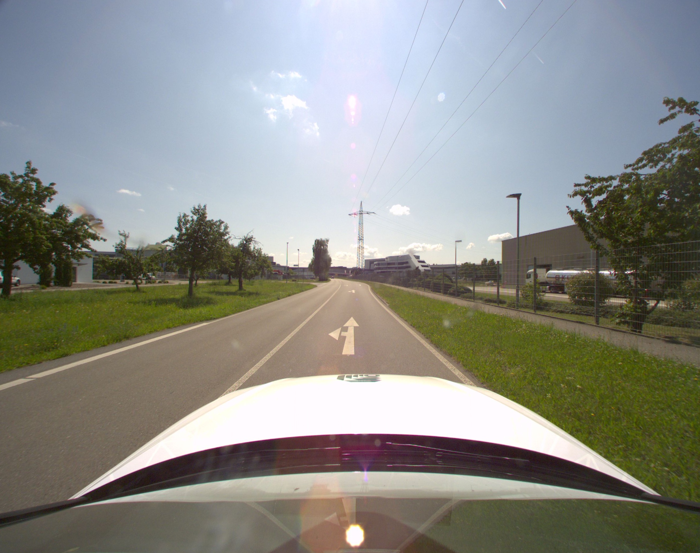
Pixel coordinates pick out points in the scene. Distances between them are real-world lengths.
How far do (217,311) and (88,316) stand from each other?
13.3 ft

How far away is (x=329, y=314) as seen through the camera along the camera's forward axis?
10.8m

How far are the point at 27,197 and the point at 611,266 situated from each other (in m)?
23.8

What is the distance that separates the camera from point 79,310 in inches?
419

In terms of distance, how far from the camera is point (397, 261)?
2679 inches

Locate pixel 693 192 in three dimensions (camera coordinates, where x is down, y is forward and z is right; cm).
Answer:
(-215, 694, 898)

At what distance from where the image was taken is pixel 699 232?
6.49 m

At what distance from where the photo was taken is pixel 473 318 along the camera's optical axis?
824 centimetres

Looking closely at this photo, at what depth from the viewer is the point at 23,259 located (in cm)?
1287

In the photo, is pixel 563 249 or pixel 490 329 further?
pixel 563 249

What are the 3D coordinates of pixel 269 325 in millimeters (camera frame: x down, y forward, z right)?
(1622, 8481, -2767)

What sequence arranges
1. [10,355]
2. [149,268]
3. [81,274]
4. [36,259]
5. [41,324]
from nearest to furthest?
[10,355], [41,324], [36,259], [149,268], [81,274]

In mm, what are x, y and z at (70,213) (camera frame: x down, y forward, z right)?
(-3394, 14645, -15925)

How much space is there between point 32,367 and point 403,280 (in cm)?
3264

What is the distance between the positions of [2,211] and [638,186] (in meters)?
25.0

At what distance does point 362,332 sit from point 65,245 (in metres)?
17.6

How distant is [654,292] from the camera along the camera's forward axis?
6707 mm

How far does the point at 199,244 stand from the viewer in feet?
52.6

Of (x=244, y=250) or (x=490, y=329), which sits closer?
(x=490, y=329)

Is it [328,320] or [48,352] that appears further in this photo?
[328,320]

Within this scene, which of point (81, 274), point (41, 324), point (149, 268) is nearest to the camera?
point (41, 324)

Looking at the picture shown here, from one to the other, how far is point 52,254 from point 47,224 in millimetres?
1489

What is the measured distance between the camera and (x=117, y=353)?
218 inches
